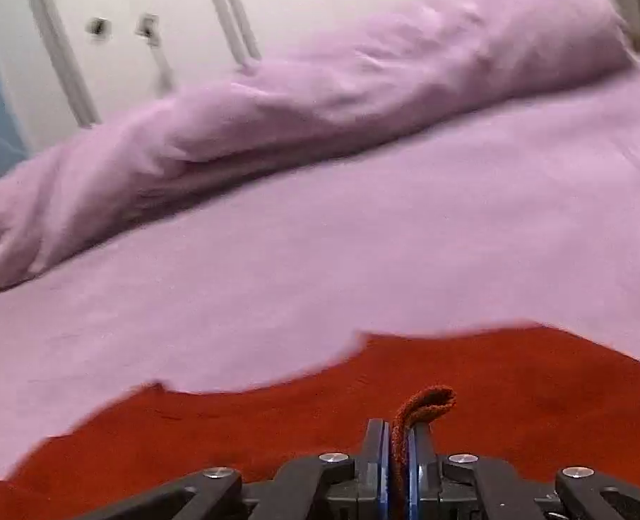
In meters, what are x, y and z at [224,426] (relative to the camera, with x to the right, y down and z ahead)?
(-0.063, 0.104, 0.320)

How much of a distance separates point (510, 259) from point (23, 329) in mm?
635

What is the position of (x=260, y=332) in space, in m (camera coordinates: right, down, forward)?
(-0.047, 0.056, 0.408)

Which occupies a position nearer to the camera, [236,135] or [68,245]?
[236,135]

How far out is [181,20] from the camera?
1.945 metres

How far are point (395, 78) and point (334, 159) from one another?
14.2 cm

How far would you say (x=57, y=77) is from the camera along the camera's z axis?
209.8 centimetres

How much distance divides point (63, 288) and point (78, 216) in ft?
0.478

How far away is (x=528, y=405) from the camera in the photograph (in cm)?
23.6

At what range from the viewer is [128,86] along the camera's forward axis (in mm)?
2098

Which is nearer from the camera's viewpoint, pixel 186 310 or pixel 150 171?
pixel 186 310

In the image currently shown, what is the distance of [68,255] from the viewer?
850mm

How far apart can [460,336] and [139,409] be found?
0.235 m

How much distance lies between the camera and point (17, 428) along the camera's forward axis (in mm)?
434

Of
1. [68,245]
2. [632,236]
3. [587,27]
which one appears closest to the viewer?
[632,236]

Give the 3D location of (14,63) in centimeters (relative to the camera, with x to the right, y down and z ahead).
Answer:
(-147.5, -95.3, 207.6)

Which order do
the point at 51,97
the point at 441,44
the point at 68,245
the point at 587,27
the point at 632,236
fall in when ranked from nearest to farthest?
1. the point at 632,236
2. the point at 587,27
3. the point at 441,44
4. the point at 68,245
5. the point at 51,97

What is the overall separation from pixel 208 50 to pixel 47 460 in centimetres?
194.7

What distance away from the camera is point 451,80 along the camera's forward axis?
0.671 meters

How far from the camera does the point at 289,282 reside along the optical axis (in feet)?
1.517

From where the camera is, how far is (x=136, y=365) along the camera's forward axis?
0.445 metres

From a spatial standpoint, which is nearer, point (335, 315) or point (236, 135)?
point (335, 315)

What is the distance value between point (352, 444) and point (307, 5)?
195.1 cm
